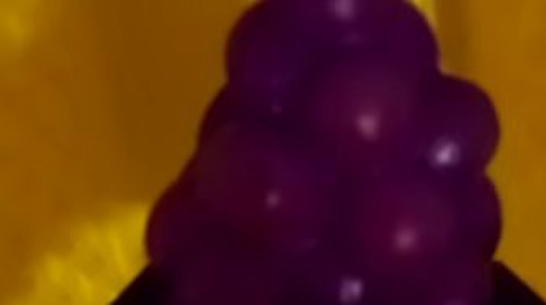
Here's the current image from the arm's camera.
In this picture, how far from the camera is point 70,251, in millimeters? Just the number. 210
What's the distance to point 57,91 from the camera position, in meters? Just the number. 0.209
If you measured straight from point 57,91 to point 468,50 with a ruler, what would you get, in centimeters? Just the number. 14.1
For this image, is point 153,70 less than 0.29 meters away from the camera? yes
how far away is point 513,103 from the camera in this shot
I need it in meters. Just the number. 0.196
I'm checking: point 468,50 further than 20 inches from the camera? no
